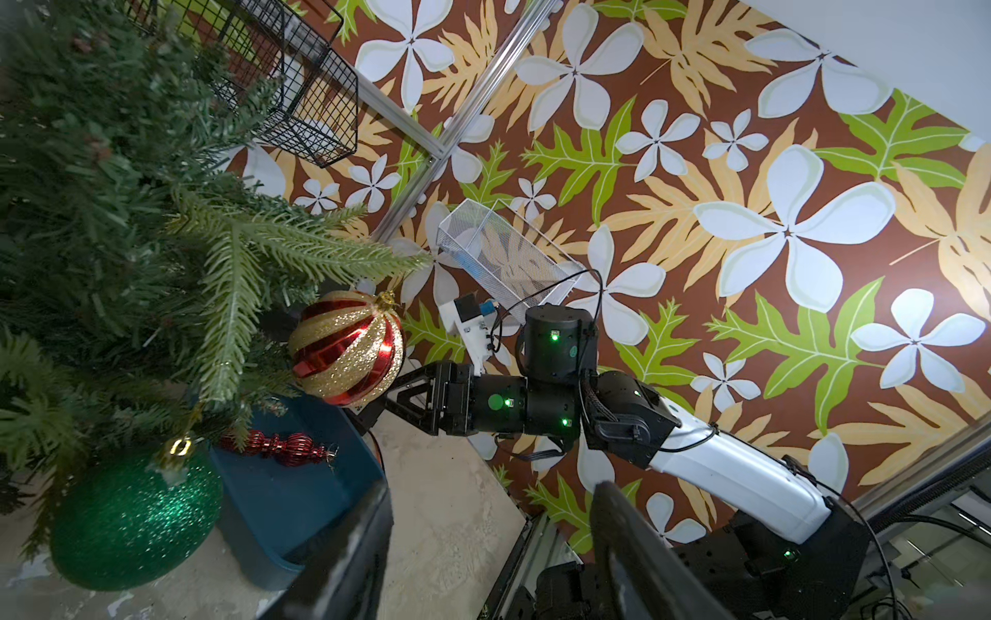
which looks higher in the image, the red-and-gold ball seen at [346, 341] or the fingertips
The red-and-gold ball seen at [346, 341].
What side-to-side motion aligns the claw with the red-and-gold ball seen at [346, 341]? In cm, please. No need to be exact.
9 cm left.
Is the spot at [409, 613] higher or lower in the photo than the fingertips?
Lower.
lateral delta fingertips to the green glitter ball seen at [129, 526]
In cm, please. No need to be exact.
15 cm left.
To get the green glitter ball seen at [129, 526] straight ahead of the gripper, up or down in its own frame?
Down.
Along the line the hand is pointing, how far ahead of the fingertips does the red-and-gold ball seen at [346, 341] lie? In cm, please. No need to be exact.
12 cm.
